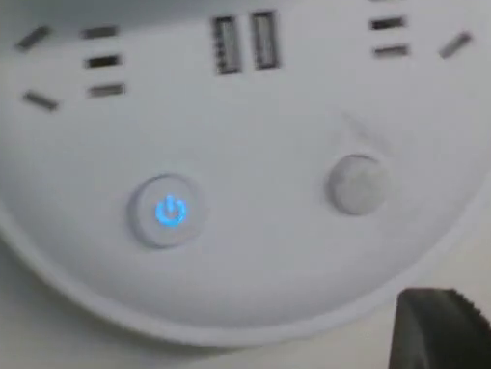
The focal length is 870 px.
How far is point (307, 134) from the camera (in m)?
0.19
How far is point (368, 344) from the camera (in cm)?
22.2
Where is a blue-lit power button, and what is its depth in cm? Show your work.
Pixel: (166, 203)
Endpoints: (132, 229), (200, 195)
Size in the image = √((200 - 132)² + (229 - 195)²) = 76 px
Physical size ≈ 1.7 cm
Distance = focal length × physical size / size in the image = 870 × 1.7 / 76 = 19.5 cm
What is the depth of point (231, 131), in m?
0.19
